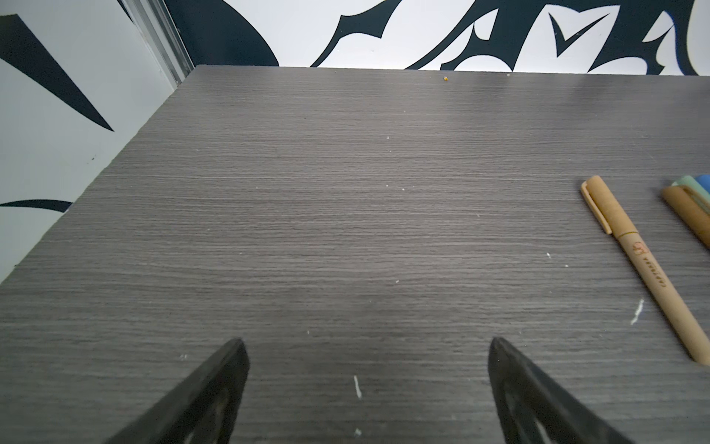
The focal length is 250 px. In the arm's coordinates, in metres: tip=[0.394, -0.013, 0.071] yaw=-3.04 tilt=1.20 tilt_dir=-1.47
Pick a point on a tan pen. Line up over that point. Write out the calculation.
Tan pen: pixel (602, 202)
Where the gripper would land: (360, 385)
Offset right in the picture ≈ 0.203 m
Offset up in the picture ≈ 0.118 m
Picture right, in the arm's axes = (cos(yaw), sin(yaw)) = (cos(-3.04), sin(-3.04)) = (-0.995, -0.101)
Picture up, in the arm's axes = (-sin(yaw), cos(yaw)) = (0.101, -0.995)
Move = offset right × picture right + offset up × picture up = 0.203 × (-0.995, -0.101) + 0.118 × (0.101, -0.995) = (-0.190, -0.138) m
New position = tip + move = (0.394, -0.013) + (-0.190, -0.138) = (0.204, -0.151) m
Length of the move = √((-0.190)² + (-0.138)²) = 0.235 m
Lined up to begin with (within 0.02 m)? 0.235 ≥ 0.02, so no
